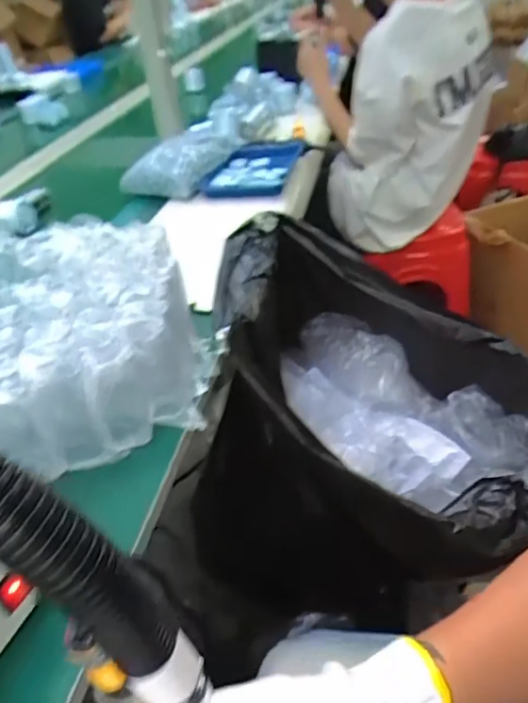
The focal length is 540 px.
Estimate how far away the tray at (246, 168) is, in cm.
102.6
